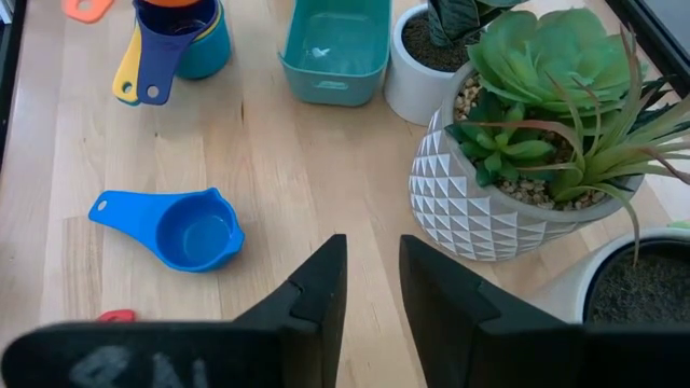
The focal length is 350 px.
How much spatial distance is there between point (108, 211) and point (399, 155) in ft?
0.861

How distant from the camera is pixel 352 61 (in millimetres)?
388

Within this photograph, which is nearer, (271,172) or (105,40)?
(271,172)

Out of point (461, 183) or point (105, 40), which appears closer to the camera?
point (461, 183)

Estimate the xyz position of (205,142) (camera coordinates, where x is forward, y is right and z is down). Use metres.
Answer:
(0.343, -0.138, -0.051)

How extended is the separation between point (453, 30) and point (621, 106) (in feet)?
0.480

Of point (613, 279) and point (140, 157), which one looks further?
point (140, 157)

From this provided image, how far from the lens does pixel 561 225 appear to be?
7.79 inches

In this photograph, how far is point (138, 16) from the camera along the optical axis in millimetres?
316

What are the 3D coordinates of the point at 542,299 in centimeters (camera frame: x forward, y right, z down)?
(21.0, 12.2, 6.5)

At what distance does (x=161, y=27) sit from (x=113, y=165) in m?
0.142

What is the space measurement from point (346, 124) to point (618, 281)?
255 mm

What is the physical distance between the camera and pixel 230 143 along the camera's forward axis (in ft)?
1.122

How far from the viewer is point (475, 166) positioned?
0.686 ft

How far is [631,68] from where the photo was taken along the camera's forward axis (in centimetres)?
18.6

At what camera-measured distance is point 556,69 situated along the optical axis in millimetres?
196

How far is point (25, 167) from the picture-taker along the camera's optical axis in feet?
1.074

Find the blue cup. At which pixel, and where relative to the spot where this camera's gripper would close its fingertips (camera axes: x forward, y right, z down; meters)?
(181, 229), offset (0.187, -0.151, 0.012)
